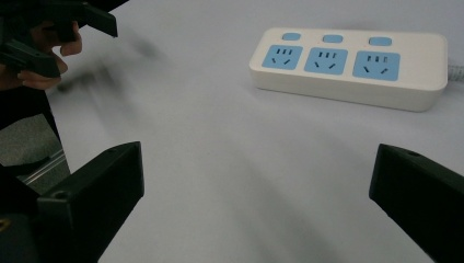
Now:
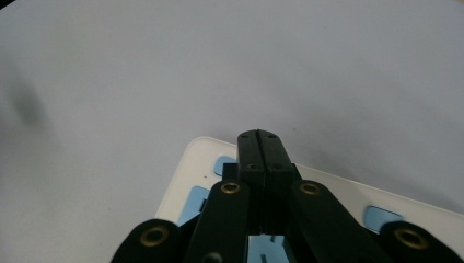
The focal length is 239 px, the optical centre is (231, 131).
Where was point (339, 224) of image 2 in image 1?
on the gripper
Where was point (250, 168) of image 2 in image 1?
on the gripper
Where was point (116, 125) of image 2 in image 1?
[209, 47]
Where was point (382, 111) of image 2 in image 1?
[379, 16]
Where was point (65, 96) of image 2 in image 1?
[170, 40]
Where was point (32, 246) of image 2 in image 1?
[163, 106]
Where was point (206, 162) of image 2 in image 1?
[277, 36]
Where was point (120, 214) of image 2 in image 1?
[219, 83]
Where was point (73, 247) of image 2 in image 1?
[190, 102]
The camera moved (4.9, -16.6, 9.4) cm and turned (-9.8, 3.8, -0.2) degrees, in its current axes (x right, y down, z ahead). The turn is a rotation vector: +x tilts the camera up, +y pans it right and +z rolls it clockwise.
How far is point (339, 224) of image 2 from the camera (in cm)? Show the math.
Same point in image 1: it moves with the camera, so can't triangulate
Depth ≈ 5.6 cm
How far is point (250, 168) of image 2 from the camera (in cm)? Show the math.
Same point in image 1: it moves with the camera, so can't triangulate
Depth ≈ 7.8 cm
